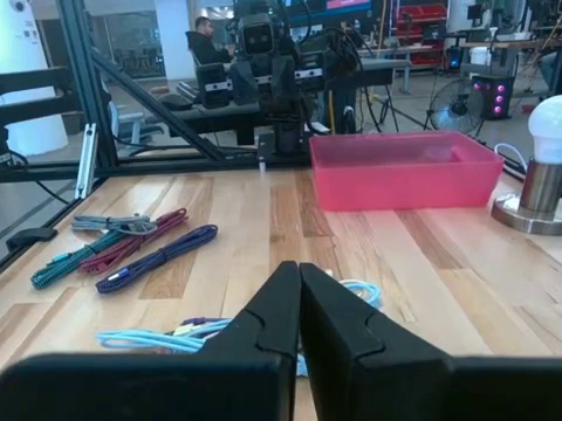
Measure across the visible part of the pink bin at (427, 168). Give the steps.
Actual span ~ 24.0 cm
Edge pixels: (315, 174), (501, 167)
Span in the image = sqrt((501 - 315)**2 + (174 - 167)**2) = 186 px
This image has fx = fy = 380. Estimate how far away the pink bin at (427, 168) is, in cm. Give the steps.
Depth = focal length * actual span / span in the image = 380 * 24.0 / 186 = 49.0 cm
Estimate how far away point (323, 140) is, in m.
0.667
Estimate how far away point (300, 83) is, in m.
0.579
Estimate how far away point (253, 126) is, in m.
1.007
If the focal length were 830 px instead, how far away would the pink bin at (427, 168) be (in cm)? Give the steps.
Depth = focal length * actual span / span in the image = 830 * 24.0 / 186 = 107.1 cm
